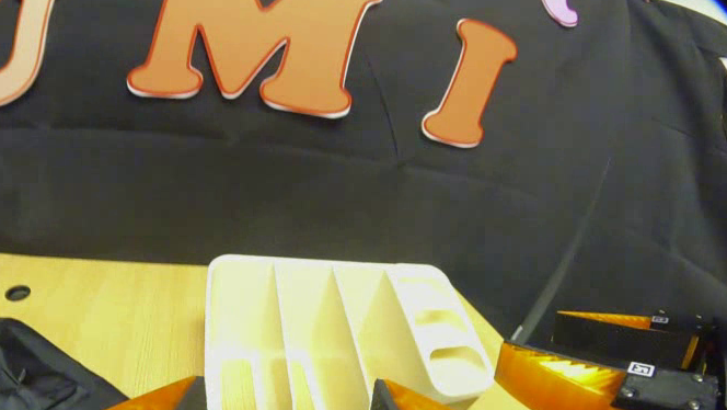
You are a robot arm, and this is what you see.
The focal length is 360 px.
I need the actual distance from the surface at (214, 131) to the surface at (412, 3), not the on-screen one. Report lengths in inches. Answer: 16.1
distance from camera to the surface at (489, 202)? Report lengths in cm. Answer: 76.9
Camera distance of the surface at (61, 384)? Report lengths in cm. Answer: 22.7
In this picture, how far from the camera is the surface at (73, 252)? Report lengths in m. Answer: 0.521
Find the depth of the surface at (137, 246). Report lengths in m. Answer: 0.567
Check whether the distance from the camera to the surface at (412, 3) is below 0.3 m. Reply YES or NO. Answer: NO
